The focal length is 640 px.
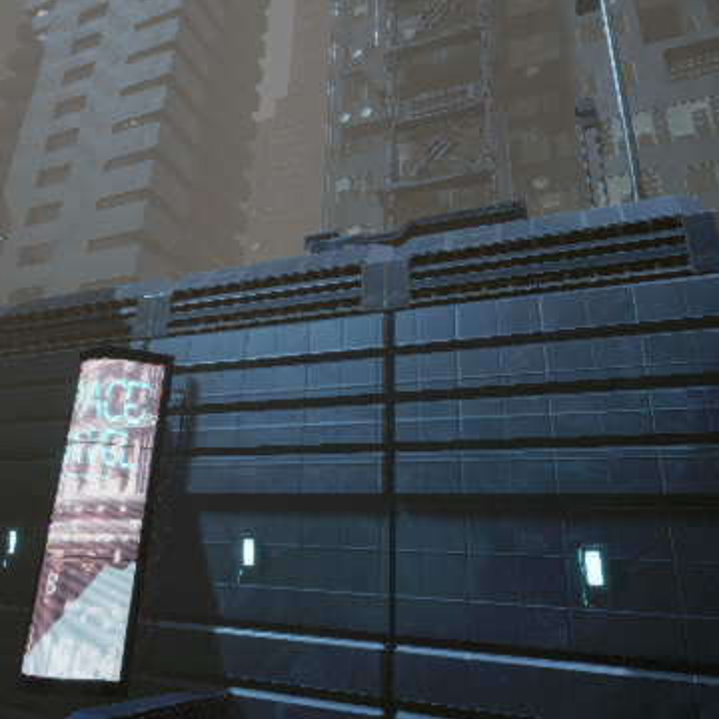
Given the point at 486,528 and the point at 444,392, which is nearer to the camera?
the point at 486,528

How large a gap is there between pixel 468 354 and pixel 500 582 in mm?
3889

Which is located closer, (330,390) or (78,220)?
(330,390)

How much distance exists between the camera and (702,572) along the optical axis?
10.2m

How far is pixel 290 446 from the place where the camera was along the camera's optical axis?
41.6 ft

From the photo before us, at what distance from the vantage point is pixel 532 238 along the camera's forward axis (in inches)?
505

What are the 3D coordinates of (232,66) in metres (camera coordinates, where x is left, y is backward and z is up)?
(10.21, -48.76, 23.43)

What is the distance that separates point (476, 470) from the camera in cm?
1142

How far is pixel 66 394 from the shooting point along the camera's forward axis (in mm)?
15022

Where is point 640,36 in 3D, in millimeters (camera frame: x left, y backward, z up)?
(-12489, -29591, 14655)

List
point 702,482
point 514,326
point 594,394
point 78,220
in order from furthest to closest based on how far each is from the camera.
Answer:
point 78,220
point 514,326
point 594,394
point 702,482

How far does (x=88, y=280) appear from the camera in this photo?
118ft

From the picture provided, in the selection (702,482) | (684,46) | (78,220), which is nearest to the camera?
(702,482)

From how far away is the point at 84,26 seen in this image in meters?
45.3

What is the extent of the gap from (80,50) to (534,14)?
3361 cm

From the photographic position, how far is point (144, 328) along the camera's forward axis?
15328 millimetres

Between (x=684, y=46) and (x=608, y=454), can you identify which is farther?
(x=684, y=46)

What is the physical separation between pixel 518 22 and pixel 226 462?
28.6 m

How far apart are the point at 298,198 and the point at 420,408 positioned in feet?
204

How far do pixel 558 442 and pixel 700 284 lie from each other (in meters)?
3.51

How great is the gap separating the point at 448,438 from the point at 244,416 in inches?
167

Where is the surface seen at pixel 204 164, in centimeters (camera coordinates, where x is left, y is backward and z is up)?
(1157, -4549, 1451)

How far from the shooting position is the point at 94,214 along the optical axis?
124 feet
